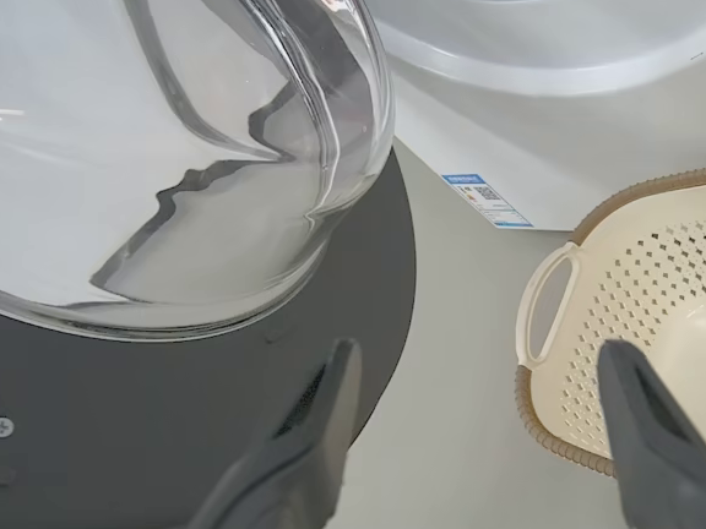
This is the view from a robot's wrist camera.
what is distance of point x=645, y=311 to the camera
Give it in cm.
52.9 cm.

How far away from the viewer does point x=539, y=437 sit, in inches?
16.3 in.

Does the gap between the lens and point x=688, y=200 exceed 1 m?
Nope.

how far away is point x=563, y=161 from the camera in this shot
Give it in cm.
55.0 cm.

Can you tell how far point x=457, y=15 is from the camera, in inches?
19.2 in.

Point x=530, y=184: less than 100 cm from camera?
Yep.

